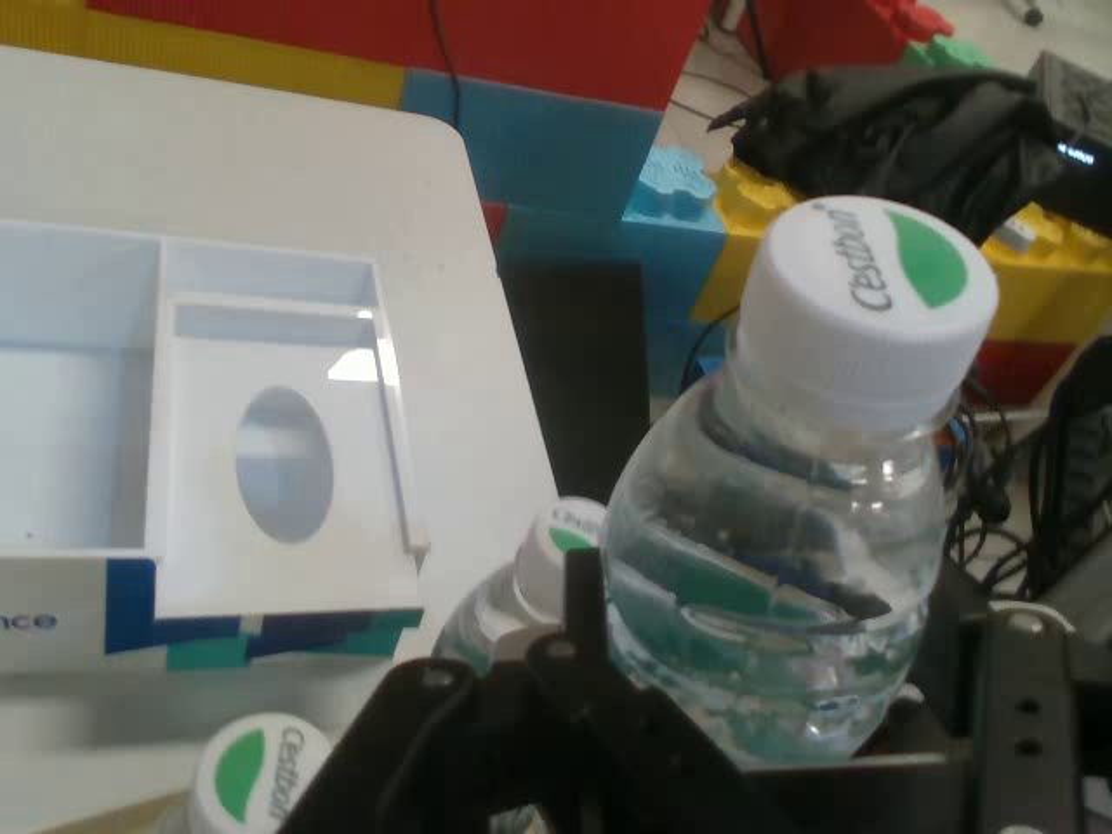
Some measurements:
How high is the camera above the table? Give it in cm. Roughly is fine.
42cm
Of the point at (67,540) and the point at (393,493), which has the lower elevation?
the point at (67,540)
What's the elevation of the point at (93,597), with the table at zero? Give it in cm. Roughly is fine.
5cm
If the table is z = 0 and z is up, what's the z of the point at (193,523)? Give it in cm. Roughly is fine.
7cm
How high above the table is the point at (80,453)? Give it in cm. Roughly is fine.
0cm
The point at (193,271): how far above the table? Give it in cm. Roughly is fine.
6cm
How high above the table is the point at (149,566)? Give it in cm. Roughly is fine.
7cm
